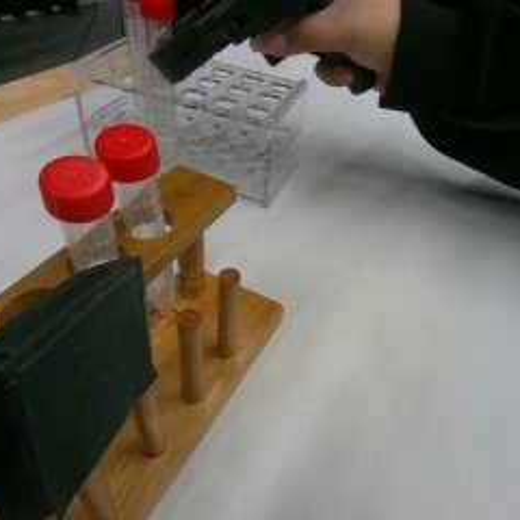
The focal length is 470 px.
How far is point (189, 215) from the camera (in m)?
0.212
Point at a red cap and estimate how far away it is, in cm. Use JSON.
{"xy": [74, 180], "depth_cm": 14.4}
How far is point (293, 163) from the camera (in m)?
0.401
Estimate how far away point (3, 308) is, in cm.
16.1
